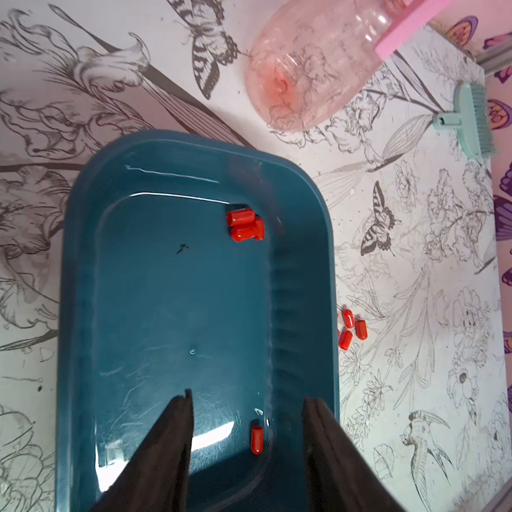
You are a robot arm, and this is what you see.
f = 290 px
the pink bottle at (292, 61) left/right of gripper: right
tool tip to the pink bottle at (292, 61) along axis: 0.20m
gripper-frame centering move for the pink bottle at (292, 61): 0.04m right; 0.11m up
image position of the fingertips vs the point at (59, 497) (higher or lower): higher
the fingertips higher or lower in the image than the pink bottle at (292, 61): lower
